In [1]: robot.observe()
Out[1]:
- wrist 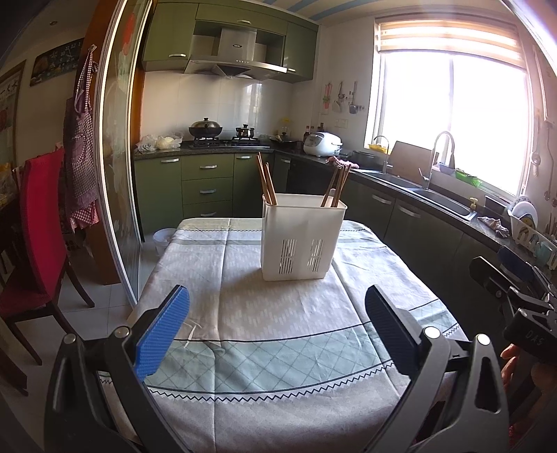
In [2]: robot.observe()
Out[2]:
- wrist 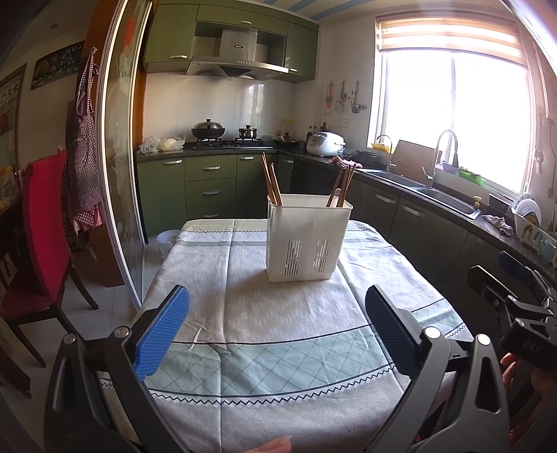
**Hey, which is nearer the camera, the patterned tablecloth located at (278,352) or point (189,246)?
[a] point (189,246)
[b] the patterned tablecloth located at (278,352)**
b

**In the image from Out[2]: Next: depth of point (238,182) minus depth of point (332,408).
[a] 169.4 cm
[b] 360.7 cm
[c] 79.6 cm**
a

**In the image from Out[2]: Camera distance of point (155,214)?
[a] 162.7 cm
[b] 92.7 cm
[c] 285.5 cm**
a

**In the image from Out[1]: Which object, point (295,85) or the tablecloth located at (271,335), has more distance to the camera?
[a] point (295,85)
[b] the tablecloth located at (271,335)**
a

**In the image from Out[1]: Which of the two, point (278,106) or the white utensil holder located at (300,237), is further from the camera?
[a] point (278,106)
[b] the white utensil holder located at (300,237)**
a

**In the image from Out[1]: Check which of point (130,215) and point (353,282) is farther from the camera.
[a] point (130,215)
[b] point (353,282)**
a

